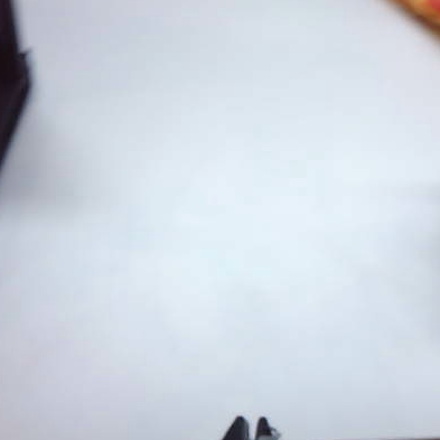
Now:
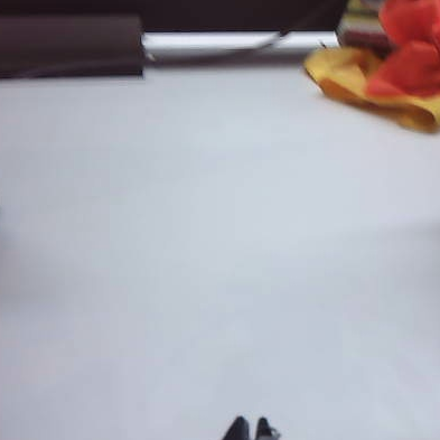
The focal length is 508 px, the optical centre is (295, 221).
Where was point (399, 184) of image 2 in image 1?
[432, 131]
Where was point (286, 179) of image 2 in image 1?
[323, 103]
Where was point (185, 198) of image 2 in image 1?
[222, 108]
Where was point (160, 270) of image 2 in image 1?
[194, 191]
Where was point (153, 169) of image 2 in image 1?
[193, 63]
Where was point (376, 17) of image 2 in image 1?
out of view
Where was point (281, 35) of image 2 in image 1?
out of view
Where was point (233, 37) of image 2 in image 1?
out of view
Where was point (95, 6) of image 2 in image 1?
out of view
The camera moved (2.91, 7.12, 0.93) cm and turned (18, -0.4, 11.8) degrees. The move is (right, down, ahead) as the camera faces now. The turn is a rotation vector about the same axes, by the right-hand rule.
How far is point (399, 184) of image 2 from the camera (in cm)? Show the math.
Match in image 1: (432, 131)
Lens distortion: small
With the camera's turn undone = (432, 131) rotated by (-18, 0.4, -11.8) degrees = (429, 265)
Parallax in y = 265 - 184 = 81 px
Pixels from centre = 265 - 221 = 44 px
Depth = (focal length × move down - pixels from centre × move ahead) / parallax = (508 × 7.12 - 44 × 0.93) / 81 = (3616.96 - 40.92) / 81 = 3576.04 / 81 = 44.1 cm
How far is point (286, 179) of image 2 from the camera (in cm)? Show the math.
Match in image 1: (323, 103)
Lens distortion: small
With the camera's turn undone = (323, 103) rotated by (-18, 0.4, -11.8) degrees = (318, 260)
Parallax in y = 260 - 179 = 81 px
Pixels from centre = 260 - 221 = 39 px
Depth = (focal length × move down - pixels from centre × move ahead) / parallax = (508 × 7.12 - 39 × 0.93) / 81 = (3616.96 - 36.27) / 81 = 3580.69 / 81 = 44.2 cm
